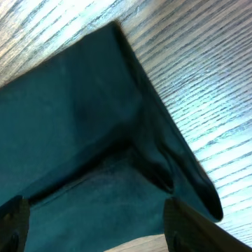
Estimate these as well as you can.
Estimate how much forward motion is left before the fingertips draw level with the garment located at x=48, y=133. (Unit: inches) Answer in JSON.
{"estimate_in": 3.0}
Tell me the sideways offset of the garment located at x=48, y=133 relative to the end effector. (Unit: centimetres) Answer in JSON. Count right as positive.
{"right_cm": -3.4}
